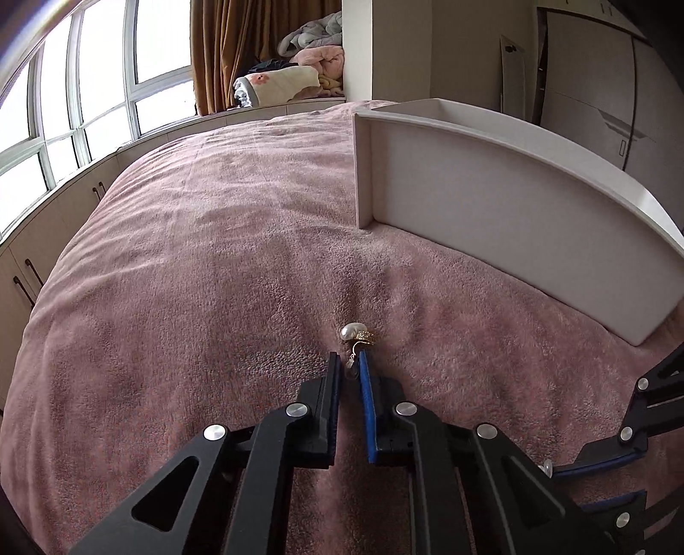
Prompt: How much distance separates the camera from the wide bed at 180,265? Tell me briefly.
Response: Roughly 15.9 cm from the viewpoint.

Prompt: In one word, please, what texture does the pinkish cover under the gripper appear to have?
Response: Fuzzy

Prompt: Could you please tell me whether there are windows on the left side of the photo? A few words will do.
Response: Yes, there are.

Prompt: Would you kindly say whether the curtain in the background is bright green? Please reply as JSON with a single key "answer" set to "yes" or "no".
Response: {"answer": "no"}

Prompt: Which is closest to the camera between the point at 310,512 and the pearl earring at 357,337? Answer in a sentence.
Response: The point at 310,512 is closest.

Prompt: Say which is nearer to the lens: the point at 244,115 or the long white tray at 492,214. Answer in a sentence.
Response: I'd say the long white tray at 492,214.

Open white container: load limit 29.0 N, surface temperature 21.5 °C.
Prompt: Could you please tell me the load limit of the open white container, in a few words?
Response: 29.0 N

